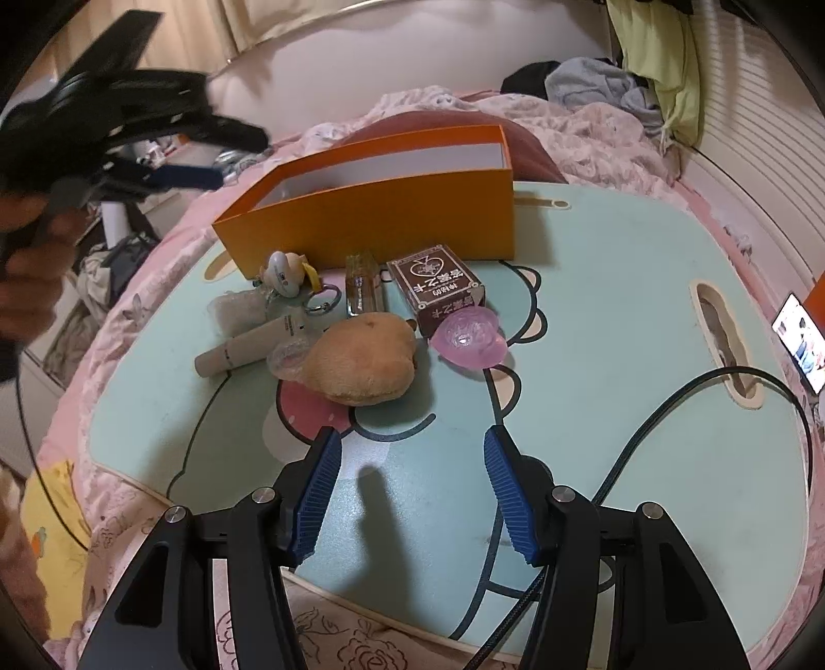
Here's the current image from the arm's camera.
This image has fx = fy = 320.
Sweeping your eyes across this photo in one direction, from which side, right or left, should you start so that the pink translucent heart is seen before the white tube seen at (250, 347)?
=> right
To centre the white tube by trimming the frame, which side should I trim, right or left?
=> right
